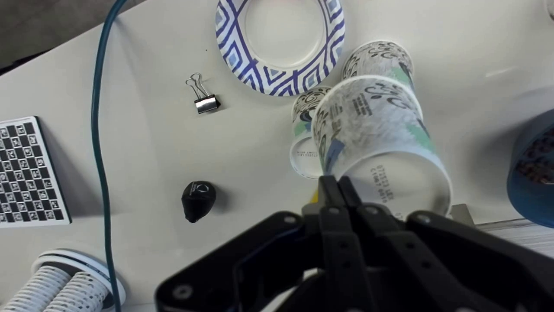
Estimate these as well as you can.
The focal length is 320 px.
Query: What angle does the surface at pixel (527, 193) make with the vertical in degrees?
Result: Approx. 16 degrees.
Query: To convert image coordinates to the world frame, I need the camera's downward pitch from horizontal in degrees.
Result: Approx. 55 degrees.
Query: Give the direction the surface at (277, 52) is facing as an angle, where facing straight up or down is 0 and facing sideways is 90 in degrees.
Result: Approx. 1 degree.
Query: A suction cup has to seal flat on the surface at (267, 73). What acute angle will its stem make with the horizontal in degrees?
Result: Approx. 27 degrees.
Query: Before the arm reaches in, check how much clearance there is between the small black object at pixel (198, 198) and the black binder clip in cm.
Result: Approx. 14 cm.
